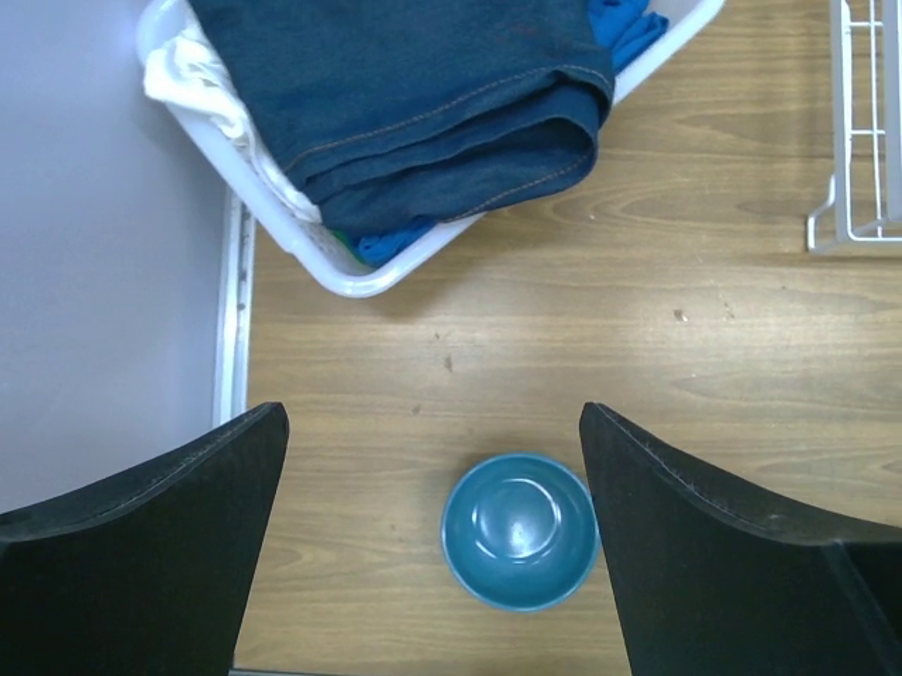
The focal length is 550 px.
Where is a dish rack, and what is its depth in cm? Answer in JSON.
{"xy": [863, 204], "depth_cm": 45.0}
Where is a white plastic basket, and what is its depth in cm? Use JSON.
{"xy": [305, 240], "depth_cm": 36.7}
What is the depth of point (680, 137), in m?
0.462
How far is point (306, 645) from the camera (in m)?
0.453
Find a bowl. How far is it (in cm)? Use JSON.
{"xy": [522, 541], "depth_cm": 44.1}
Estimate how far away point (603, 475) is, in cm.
12.8
